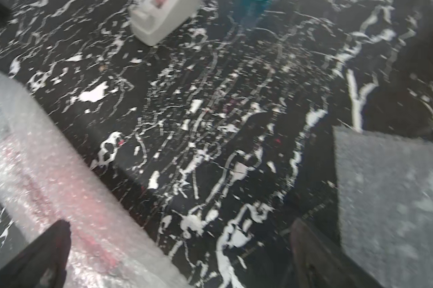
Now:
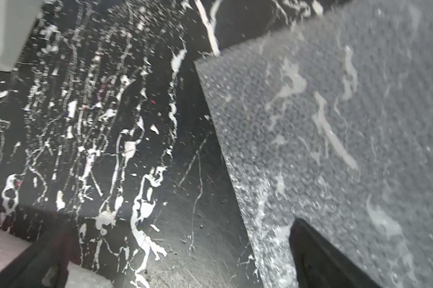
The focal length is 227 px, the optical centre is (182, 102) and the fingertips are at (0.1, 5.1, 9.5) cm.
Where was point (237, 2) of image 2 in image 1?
[391, 95]
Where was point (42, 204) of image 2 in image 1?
[135, 174]
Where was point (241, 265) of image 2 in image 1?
out of view
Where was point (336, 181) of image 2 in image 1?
out of view
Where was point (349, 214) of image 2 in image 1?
out of view
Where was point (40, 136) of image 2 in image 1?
[156, 113]
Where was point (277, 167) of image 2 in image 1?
[401, 278]
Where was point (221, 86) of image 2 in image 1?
[356, 162]
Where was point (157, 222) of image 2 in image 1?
[247, 258]
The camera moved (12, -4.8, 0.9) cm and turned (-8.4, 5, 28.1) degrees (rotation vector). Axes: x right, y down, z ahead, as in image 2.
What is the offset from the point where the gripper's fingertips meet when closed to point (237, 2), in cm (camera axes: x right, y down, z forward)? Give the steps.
In image 1: (391, 95)
Lens distortion: small
Without the rotation = (391, 95) rotated by (8.4, -5, -28.1) degrees = (332, -27)
Parallax in x = 332 - 237 = 95 px
Pixels from centre = 332 - 182 = 150 px
Depth = (focal length · move right - pixels from centre · move ahead) / parallax = (227 · 12 - 150 · 0.9) / 95 = (2724 - 135) / 95 = 2589 / 95 = 27.3 cm
Right of the camera ≈ 6.6 cm
Down from the camera ≈ -11.2 cm
From the fingertips = (right, down, depth) - fingertips = (6.6, -11.2, 27.3) - (0.1, 5.1, 9.5) = (6.5, -16.3, 17.8) cm
Would closing now pinch that exact spot? no
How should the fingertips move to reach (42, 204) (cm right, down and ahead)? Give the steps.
In image 1: (135, 174)
Lens distortion: small
Without the rotation = (135, 174) rotated by (8.4, -5, -28.1) degrees = (148, 159)
Parallax in x = 148 - 42 = 106 px
Pixels from centre = 148 - 182 = -34 px
Depth = (focal length · move right - pixels from centre · move ahead) / parallax = (227 · 12 - (-34) · 0.9) / 106 = (2724 - (-30.6)) / 106 = 2754.6 / 106 = 26.0 cm
Right of the camera ≈ -16.1 cm
Down from the camera ≈ 11.0 cm
From the fingertips = (right, down, depth) - fingertips = (-16.1, 11.0, 26.0) - (0.1, 5.1, 9.5) = (-16.2, 5.9, 16.5) cm
Would closing now pinch that exact spot? no
